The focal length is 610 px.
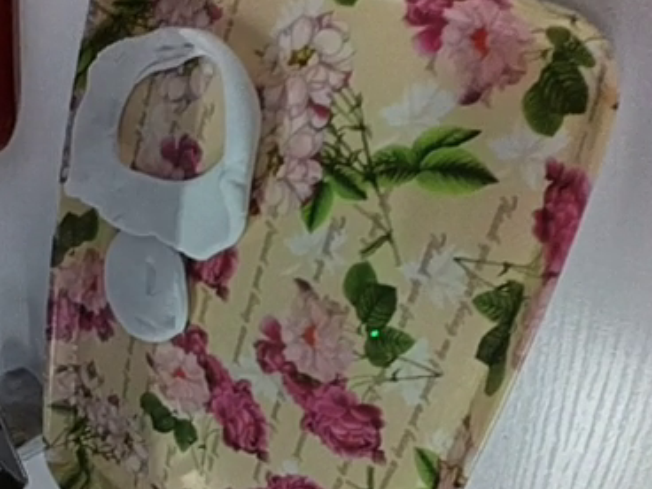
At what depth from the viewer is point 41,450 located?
321 mm

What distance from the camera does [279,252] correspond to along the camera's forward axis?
0.731 ft

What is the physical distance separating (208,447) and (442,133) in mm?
169

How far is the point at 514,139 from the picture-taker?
6.97 inches

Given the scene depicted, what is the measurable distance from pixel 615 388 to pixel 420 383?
0.217 feet

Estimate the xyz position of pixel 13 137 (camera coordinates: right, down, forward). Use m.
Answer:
(-0.174, -0.063, 0.308)

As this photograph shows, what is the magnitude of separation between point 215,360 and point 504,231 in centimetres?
13.0

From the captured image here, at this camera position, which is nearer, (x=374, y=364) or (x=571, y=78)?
(x=571, y=78)

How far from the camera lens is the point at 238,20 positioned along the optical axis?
0.719 ft

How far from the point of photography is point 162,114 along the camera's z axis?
24.4 centimetres

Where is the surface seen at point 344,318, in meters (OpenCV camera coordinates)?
(0.007, 0.026, 0.213)

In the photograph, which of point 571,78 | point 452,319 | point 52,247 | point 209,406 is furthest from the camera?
point 52,247

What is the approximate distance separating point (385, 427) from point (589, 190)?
0.11 meters

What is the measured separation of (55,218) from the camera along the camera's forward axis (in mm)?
271

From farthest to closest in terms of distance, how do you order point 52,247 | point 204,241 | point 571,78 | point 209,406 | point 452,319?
point 52,247, point 209,406, point 204,241, point 452,319, point 571,78

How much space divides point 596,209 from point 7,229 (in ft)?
1.00

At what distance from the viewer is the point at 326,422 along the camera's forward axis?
22.4 cm

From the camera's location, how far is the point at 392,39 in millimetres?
192

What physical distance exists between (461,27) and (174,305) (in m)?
0.15

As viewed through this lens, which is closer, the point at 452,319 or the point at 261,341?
the point at 452,319

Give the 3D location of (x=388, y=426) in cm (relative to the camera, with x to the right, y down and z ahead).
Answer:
(2.3, 6.5, 21.1)

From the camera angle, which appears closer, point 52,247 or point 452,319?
point 452,319

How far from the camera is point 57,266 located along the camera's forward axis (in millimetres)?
277
